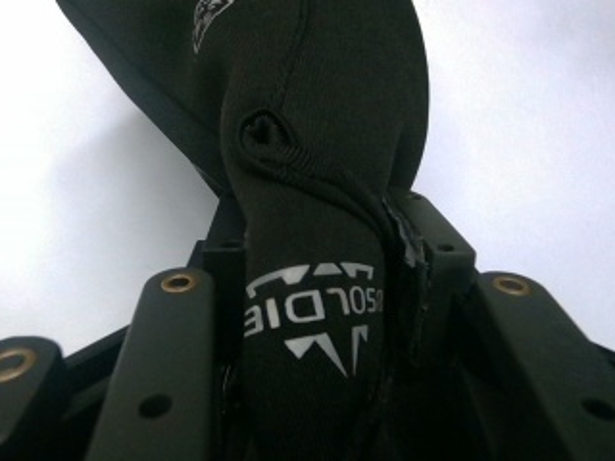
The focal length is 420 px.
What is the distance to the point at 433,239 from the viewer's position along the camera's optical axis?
0.084 meters

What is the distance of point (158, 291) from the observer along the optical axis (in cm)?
7.3

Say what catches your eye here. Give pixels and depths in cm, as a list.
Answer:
- black glove [319,135]: 8.3 cm

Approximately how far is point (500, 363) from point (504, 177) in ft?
0.482

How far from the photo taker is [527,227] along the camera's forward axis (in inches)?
7.28

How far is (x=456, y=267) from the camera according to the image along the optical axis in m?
0.080

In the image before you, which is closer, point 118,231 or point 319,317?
point 319,317

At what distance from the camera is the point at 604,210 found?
19.2cm

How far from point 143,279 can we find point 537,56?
0.223 meters

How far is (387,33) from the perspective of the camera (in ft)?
0.308

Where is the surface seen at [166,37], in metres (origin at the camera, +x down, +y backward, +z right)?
(-0.053, -0.113, -0.039)

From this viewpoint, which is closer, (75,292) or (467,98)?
(75,292)

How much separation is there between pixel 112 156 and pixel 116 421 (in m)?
0.155

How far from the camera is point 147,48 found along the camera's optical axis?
11.6 cm

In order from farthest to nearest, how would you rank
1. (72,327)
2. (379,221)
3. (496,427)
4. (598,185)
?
(598,185)
(72,327)
(379,221)
(496,427)

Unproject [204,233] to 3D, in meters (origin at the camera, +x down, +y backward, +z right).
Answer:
(0.001, -0.170, -0.042)

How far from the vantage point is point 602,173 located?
0.199 m

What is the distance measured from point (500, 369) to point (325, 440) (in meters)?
0.030
